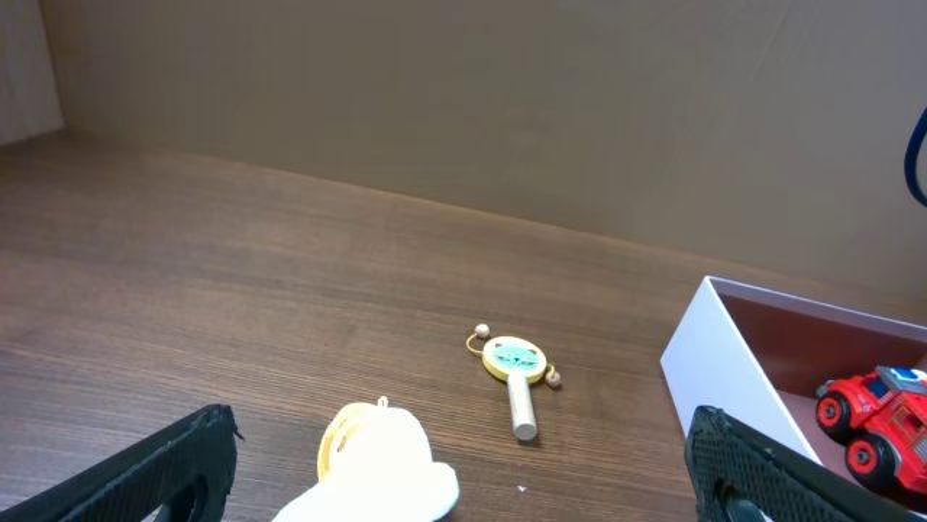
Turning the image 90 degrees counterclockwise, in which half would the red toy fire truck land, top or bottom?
top

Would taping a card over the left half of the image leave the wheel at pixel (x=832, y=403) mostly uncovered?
yes

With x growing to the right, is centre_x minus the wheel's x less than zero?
yes

